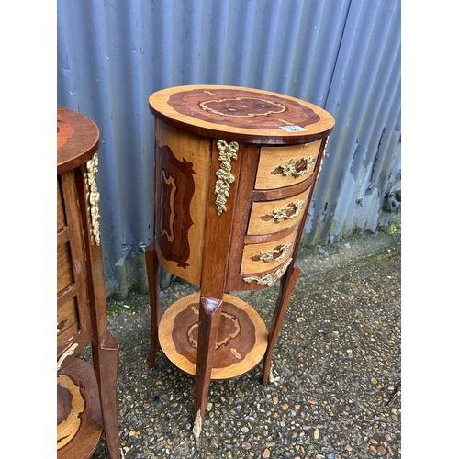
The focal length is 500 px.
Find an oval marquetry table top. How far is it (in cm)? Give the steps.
Pixel: (240, 114)
Opposite edges: (149, 101), (332, 125)
Size in pixels = sqrt((332 - 149)^2 + (125 - 101)^2) = 185 px
Real size: about 37.7 cm
Distance = focal length * real size / size in pixels = 500 * 37.7 / 185 = 101.9 cm
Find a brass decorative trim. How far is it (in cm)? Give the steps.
Pixel: (94, 197)
Opposite edges: (92, 157), (95, 244)
Size in pixels = sqrt((95 - 92)^2 + (244 - 157)^2) = 87 px
Real size: about 14.5 cm
Distance = focal length * real size / size in pixels = 500 * 14.5 / 87 = 83.3 cm
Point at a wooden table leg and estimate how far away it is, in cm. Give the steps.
Pixel: (206, 355)
Opposite edges: (196, 436), (211, 298)
Size in pixels = sqrt((211 - 196)^2 + (436 - 298)^2) = 139 px
Real size: about 31.3 cm
Distance = focal length * real size / size in pixels = 500 * 31.3 / 139 = 112.6 cm
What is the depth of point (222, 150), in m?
0.937
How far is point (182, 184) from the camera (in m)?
1.027
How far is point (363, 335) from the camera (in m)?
1.690
